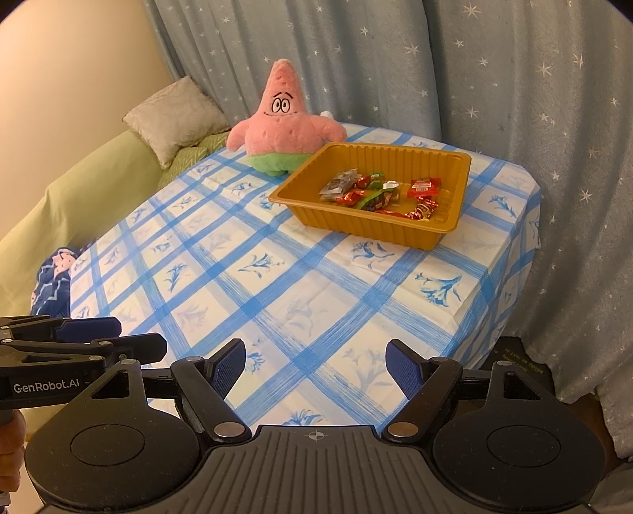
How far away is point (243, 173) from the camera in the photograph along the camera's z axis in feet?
2.221

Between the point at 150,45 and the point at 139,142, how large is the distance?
0.624 meters

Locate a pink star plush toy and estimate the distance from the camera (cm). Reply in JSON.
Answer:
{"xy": [283, 123], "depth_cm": 51.5}

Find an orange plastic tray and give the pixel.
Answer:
(455, 186)

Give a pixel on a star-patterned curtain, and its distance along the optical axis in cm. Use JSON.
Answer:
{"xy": [475, 79], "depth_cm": 48.5}

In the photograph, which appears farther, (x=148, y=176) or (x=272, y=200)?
(x=148, y=176)

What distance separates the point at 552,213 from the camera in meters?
0.504

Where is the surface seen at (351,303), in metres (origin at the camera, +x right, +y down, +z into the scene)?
(0.043, 0.037, 0.361)

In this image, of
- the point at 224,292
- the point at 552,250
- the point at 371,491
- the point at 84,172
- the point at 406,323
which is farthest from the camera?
the point at 84,172

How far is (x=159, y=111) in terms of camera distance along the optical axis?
117.3 centimetres

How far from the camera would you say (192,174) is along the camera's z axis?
0.762 metres

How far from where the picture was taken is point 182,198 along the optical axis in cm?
67.7

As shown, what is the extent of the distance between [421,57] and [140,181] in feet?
4.624

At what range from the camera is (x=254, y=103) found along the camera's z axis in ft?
3.499

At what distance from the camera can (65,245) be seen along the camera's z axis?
111.5cm

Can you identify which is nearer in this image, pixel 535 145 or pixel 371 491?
pixel 371 491

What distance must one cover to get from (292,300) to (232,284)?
105 millimetres

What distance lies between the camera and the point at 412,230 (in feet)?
1.172

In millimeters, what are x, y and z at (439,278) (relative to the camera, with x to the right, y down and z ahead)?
(154, 7, 348)

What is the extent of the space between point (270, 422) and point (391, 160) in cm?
45.4
